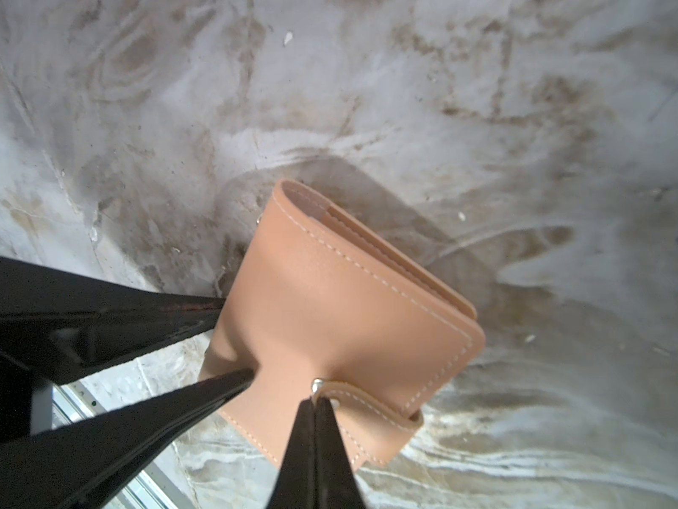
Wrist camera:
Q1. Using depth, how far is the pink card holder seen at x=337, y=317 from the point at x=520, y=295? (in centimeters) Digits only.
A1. 5.5

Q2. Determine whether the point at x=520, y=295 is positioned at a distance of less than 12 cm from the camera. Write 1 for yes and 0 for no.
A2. 1

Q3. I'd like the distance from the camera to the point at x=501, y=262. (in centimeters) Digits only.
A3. 8.9

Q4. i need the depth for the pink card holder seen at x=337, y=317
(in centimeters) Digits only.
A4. 8.8

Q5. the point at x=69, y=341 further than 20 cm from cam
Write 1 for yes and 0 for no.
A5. 0

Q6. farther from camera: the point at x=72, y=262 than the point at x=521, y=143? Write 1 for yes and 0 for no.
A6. 1

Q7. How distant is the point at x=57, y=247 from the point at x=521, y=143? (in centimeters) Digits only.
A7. 25.2

